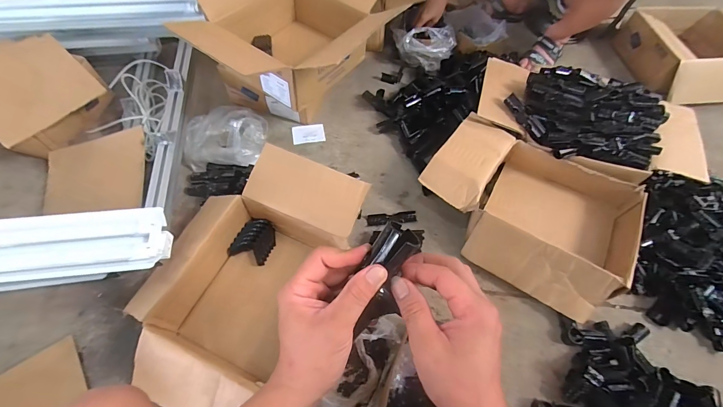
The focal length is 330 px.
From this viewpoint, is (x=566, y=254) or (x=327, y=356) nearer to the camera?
(x=327, y=356)

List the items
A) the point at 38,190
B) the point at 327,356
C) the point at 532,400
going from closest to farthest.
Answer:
the point at 327,356, the point at 532,400, the point at 38,190

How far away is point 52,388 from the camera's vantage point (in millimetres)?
684

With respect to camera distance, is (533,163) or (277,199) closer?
(277,199)

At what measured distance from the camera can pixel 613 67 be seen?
1.341 meters

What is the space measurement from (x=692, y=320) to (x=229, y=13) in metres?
1.364

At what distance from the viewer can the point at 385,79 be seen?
1177 millimetres

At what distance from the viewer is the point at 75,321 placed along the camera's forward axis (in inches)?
29.34

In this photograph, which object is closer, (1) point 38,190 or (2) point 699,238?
(2) point 699,238

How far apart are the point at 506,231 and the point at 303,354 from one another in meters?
0.606

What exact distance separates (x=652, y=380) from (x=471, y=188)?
0.542 metres

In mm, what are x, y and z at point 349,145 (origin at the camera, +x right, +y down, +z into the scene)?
(-37, -176, 1019)

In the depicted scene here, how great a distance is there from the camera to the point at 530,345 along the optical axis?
0.740 m

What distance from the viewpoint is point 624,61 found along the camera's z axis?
4.284 feet

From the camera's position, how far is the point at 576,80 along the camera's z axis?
89.2 cm

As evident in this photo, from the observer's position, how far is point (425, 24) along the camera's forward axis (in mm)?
1213

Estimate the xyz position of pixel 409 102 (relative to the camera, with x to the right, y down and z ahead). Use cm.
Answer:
(14.3, -30.1, 100.0)

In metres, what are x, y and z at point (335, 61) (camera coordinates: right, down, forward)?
(-0.054, -0.300, 0.707)

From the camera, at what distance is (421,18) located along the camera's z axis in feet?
3.969

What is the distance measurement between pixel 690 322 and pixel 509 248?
43.0 centimetres

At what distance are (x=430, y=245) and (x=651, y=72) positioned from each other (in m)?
1.092

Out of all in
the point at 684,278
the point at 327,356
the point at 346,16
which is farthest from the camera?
the point at 346,16

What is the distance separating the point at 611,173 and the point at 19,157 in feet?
5.020
